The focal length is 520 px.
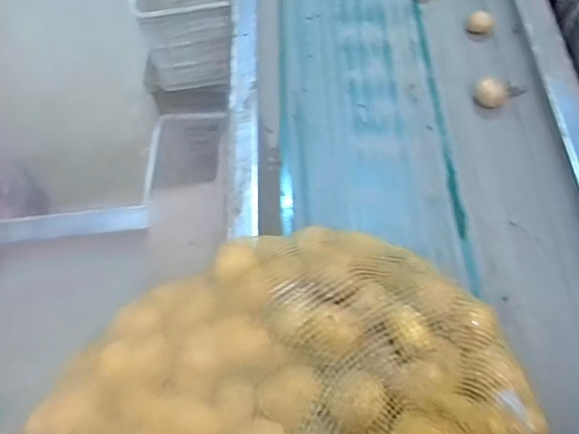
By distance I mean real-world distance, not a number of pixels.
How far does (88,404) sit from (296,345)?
0.279 m

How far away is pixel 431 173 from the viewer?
734 millimetres

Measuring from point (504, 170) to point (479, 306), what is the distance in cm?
26.8

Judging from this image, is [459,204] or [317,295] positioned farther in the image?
[459,204]

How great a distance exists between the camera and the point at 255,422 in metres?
0.485

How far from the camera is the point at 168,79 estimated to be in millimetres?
1418

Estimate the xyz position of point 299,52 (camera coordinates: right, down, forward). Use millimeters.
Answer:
(16, -269, 837)

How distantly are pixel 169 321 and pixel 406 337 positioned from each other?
10.90 inches

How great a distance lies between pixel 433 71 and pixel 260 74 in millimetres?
271

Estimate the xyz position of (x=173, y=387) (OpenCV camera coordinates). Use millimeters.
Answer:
(-124, 182, 555)

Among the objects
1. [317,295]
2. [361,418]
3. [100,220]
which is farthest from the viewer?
[100,220]

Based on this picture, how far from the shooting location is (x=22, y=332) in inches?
32.78

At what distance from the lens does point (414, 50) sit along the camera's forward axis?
2.721 feet

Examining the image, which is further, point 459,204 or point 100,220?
point 100,220

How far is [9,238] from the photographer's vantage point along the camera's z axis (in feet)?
2.741

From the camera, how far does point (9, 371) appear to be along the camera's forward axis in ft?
2.675

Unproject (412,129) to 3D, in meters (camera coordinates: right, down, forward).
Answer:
(0.183, -0.131, 0.772)

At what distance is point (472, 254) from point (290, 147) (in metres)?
0.289

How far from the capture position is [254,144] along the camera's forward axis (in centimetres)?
71.1

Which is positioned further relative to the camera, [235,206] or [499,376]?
[235,206]

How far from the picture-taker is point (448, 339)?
50.0 centimetres

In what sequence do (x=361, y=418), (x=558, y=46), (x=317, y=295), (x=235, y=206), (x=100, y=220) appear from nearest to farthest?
(x=361, y=418) < (x=317, y=295) < (x=235, y=206) < (x=558, y=46) < (x=100, y=220)

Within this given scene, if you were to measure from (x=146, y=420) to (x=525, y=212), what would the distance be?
1.754ft
